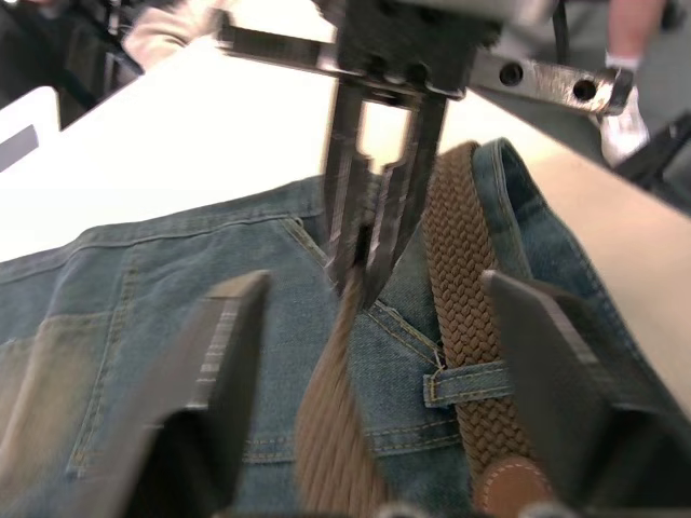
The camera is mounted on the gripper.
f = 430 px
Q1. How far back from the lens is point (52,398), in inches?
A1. 10 inches.

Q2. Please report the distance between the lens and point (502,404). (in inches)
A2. 6 inches.

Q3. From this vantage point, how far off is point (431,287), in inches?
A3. 8 inches.

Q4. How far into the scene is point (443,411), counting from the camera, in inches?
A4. 7 inches.

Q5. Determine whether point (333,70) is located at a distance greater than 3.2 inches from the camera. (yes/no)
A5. Yes.

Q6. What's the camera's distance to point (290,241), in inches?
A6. 10 inches.

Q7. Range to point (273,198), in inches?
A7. 11 inches.

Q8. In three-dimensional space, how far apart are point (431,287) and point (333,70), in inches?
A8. 5 inches.

